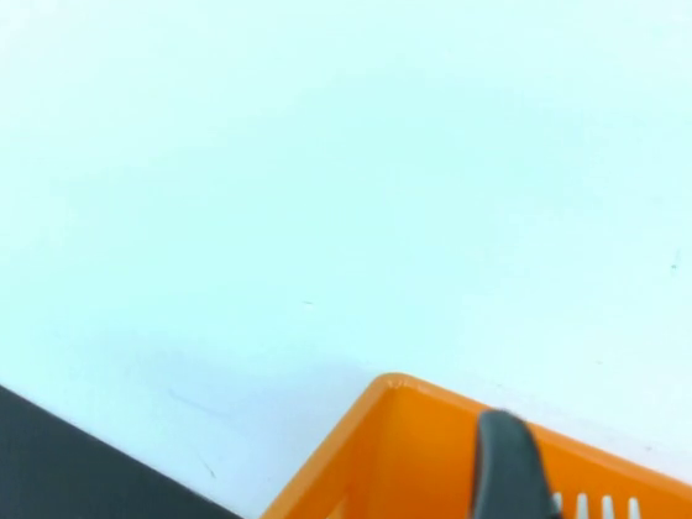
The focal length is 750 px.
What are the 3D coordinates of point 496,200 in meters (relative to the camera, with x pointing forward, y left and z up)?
(0.248, -0.050, 0.019)

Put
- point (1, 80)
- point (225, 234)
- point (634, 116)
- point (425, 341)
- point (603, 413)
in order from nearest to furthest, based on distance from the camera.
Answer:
1. point (634, 116)
2. point (603, 413)
3. point (425, 341)
4. point (225, 234)
5. point (1, 80)

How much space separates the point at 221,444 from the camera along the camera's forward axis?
1.156 ft

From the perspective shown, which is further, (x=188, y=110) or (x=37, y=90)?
(x=37, y=90)

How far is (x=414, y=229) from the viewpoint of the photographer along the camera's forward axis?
0.870 ft

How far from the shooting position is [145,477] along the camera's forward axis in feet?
1.165

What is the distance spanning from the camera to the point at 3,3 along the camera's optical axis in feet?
1.025

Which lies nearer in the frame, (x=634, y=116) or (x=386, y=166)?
(x=634, y=116)

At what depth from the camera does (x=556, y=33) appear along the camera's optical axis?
221 millimetres

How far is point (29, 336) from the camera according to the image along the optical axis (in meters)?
0.386

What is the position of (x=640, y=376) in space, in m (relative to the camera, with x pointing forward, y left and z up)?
(0.246, -0.096, -0.038)

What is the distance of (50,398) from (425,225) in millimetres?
242

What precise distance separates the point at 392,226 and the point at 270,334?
0.258 feet

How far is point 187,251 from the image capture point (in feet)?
1.041

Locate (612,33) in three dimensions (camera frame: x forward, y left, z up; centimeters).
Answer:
(21.5, -7.5, 6.4)

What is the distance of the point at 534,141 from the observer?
0.236 meters

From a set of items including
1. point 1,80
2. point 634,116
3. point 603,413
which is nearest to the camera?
point 634,116

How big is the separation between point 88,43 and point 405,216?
147mm

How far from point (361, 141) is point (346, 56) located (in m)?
0.029

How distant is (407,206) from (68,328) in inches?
7.75

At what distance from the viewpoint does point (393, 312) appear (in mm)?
280

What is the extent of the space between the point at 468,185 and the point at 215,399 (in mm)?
163

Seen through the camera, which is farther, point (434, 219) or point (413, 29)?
point (434, 219)
